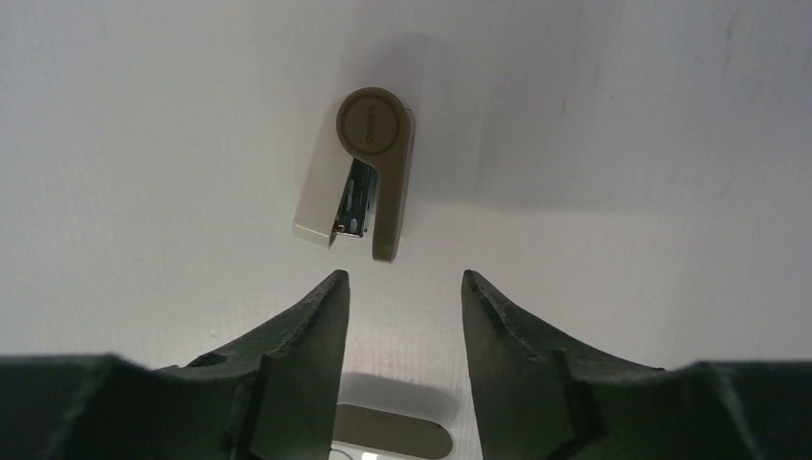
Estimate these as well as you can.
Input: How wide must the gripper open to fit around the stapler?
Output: 0.036 meters
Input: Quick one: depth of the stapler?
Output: 0.154 meters
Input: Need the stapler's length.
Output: 0.056 meters
